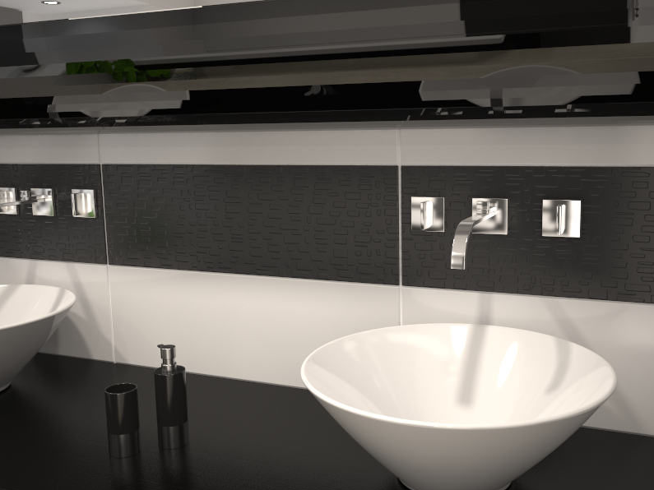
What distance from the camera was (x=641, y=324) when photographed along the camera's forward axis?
1.46 meters

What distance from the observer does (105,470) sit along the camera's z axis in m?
1.42

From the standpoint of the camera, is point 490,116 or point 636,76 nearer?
point 636,76

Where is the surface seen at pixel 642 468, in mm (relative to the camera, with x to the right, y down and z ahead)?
(593, 421, 1351)

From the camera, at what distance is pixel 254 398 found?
1.78 m

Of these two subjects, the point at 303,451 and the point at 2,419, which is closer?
the point at 303,451

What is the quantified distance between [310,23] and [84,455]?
3.18ft

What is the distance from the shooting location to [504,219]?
1540 mm

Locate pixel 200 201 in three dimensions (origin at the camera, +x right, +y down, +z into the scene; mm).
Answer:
(-323, -111, 1880)

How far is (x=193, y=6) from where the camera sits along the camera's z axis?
59.0 inches

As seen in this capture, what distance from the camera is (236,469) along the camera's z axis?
4.63 feet

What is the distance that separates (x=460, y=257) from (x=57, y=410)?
3.38 ft

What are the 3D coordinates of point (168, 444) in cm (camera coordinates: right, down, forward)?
(-32, 41, 151)

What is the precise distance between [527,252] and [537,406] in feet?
1.09

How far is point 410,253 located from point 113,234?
85cm

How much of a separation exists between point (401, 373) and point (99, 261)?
98cm

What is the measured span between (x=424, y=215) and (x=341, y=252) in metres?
0.25

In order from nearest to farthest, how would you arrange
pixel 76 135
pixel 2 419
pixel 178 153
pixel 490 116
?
pixel 490 116 → pixel 2 419 → pixel 178 153 → pixel 76 135

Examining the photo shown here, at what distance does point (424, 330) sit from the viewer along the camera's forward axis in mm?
1579

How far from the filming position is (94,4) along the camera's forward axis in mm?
1604

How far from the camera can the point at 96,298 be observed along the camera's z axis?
81.9 inches

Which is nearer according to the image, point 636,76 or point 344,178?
point 636,76

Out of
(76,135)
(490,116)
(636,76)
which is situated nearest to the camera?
(636,76)
